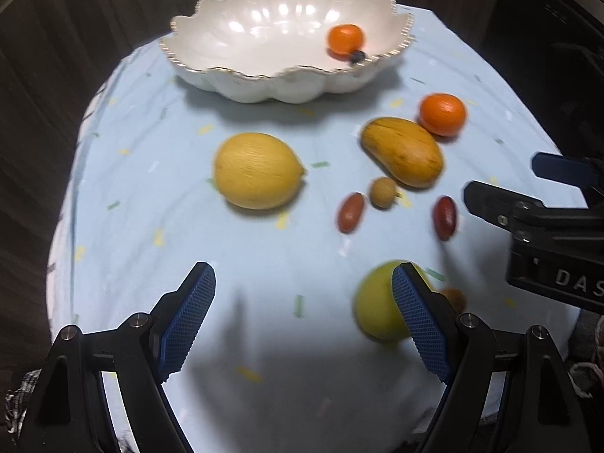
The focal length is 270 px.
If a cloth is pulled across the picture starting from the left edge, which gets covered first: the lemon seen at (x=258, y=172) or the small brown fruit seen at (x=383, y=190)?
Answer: the lemon
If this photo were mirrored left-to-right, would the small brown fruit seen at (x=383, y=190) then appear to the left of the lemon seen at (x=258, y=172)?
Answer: yes
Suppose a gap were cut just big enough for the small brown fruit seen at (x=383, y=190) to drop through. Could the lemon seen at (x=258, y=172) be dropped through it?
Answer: no
